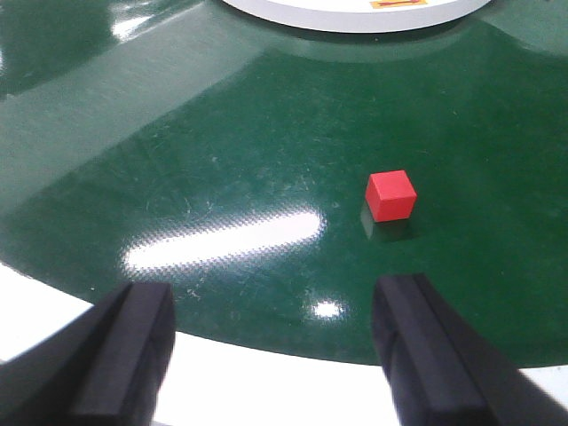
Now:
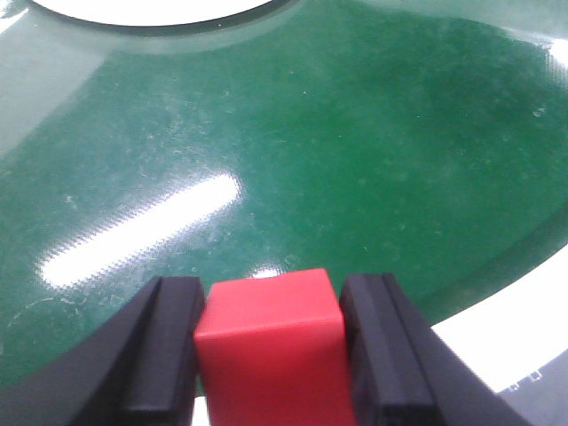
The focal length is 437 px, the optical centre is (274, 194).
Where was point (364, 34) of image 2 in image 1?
[524, 71]
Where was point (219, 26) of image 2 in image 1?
[376, 40]
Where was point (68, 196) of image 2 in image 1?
[214, 157]
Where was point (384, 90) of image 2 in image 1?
[541, 126]
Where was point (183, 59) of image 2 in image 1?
[336, 63]
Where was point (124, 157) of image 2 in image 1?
[268, 135]
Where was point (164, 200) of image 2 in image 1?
[299, 179]
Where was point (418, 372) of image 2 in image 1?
on the gripper
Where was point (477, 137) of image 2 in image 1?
out of view
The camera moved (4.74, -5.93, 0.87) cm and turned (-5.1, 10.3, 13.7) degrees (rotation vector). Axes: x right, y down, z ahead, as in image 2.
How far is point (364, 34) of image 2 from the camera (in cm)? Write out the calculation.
Same point in image 1: (524, 71)
Lens distortion: small
Without the rotation = (524, 71) rotated by (5.1, -10.3, -13.7) degrees = (398, -6)
Disparity in y = -6 - 34 = -40 px
Pixels from centre = -6 - 194 = -200 px
Depth = (focal length · move down - pixels from centre · move ahead) / disparity = (437 · (-5.93) - (-200) · 0.87) / (-40) = (-2591.41 - (-174)) / (-40) = -2417.41 / (-40) = 60.4 cm
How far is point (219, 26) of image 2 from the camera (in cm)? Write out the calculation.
Same point in image 1: (376, 40)
Lens distortion: small
Without the rotation = (376, 40) rotated by (5.1, -10.3, -13.7) degrees = (254, -13)
Disparity in y = -13 - 26 = -39 px
Pixels from centre = -13 - 194 = -207 px
Depth = (focal length · move down - pixels from centre · move ahead) / disparity = (437 · (-5.93) - (-207) · 0.87) / (-39) = (-2591.41 - (-180.09)) / (-39) = -2411.32 / (-39) = 61.8 cm
